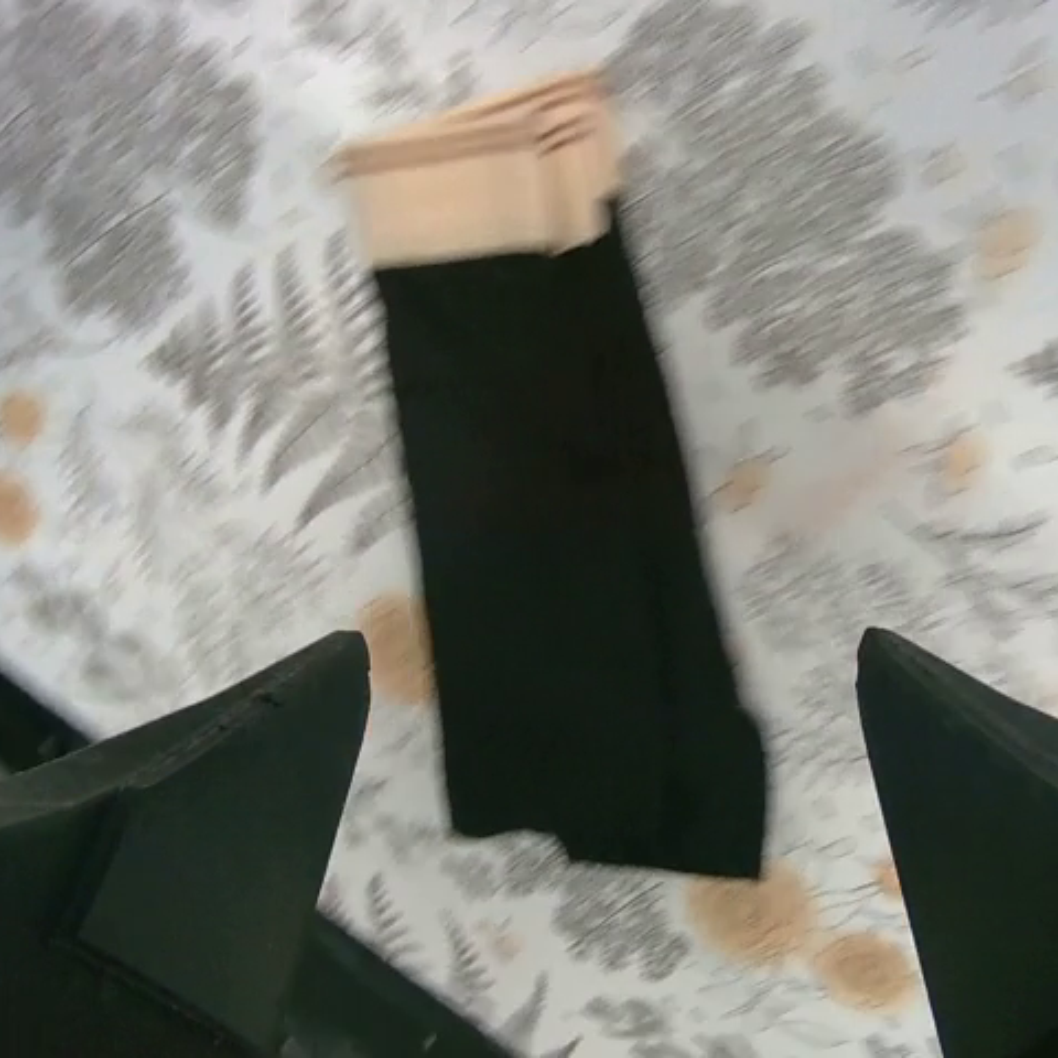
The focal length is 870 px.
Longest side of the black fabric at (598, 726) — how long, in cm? 19.9 centimetres
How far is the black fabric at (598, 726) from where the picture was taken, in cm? 28.2 centimetres
